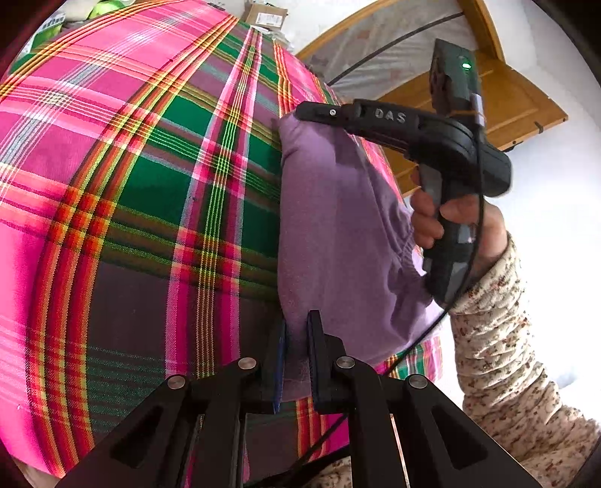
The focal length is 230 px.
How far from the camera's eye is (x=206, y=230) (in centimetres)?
12.6

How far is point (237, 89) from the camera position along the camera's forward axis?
7.83 inches

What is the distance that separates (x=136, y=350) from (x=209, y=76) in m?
0.248

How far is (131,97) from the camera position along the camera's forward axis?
0.102 metres

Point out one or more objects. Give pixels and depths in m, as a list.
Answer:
- plaid bedspread (150, 187): 0.105 m

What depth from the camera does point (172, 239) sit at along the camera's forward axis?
4.27 inches

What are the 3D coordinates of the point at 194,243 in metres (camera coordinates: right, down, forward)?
(-0.058, -0.008, 0.117)

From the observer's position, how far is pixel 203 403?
64 millimetres

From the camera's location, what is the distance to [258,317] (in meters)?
0.133

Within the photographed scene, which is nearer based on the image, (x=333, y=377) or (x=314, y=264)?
(x=333, y=377)

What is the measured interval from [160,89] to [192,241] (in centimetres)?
13.7

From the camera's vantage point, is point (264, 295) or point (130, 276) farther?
point (264, 295)

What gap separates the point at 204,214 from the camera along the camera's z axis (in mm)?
128

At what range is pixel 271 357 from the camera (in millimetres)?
89

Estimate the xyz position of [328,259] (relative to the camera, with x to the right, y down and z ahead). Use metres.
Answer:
(0.019, 0.001, 0.153)

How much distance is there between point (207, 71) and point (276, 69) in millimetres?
191

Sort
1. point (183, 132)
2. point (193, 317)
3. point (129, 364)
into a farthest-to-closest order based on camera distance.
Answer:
point (183, 132), point (193, 317), point (129, 364)
